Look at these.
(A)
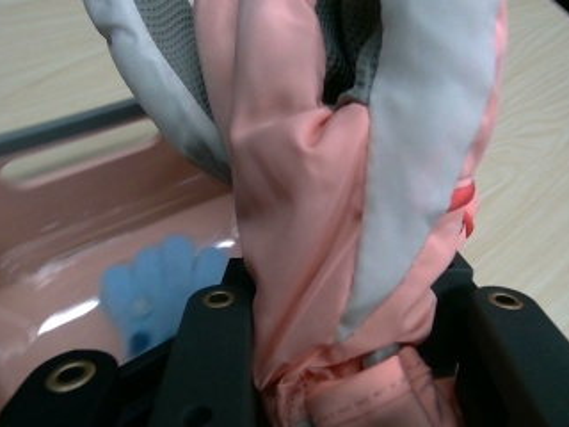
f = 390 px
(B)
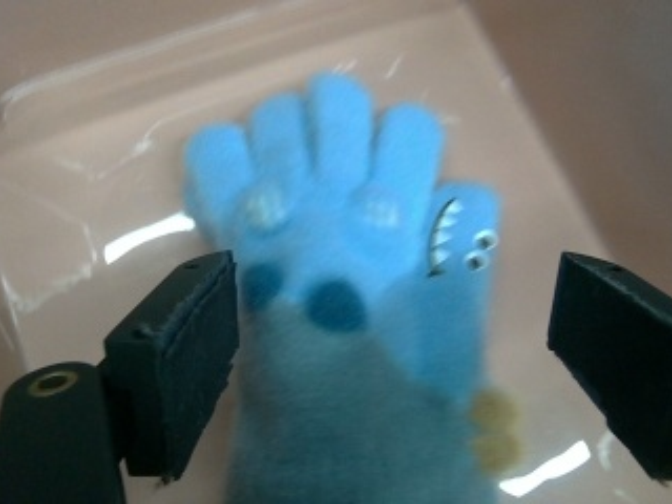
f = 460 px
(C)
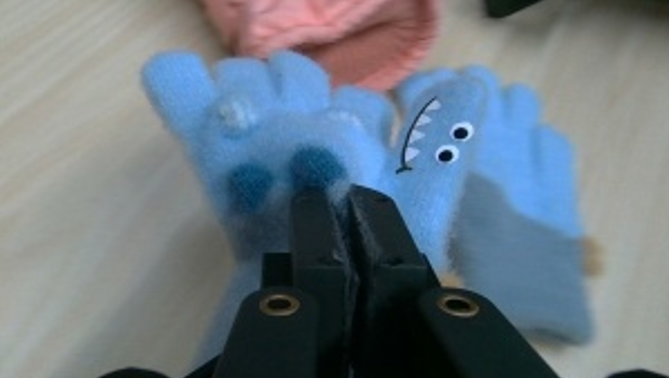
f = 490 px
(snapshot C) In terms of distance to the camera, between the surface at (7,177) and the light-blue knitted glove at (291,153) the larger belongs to the surface at (7,177).
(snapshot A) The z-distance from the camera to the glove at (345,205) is 6.7 cm.
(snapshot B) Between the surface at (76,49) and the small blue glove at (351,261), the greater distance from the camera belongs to the surface at (76,49).
